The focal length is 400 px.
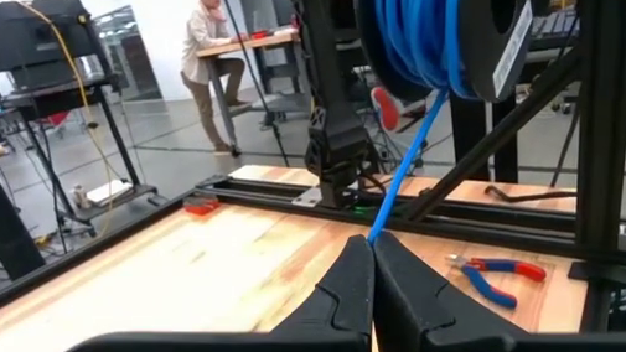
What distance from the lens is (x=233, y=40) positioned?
3129mm

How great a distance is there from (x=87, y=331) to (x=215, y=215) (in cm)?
29.6

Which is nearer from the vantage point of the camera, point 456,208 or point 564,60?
point 564,60

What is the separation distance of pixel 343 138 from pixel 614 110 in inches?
13.27

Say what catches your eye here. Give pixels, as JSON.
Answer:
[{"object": "cords", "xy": [412, 34]}]

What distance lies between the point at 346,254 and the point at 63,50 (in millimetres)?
2870

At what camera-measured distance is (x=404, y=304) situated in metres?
0.069

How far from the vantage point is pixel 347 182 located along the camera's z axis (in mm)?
637

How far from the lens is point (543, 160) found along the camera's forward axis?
2.201 m

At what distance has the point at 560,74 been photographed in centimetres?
37.5

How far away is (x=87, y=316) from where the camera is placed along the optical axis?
550mm

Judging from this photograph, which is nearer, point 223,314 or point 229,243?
point 223,314

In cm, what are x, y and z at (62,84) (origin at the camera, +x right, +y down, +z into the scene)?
(-149.7, -54.4, 248.2)

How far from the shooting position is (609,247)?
40.3cm

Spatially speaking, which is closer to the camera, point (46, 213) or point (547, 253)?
point (547, 253)

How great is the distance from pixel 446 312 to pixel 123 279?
650mm

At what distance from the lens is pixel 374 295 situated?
0.083 meters

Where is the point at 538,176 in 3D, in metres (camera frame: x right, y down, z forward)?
(1.184, 0.003, 2.038)
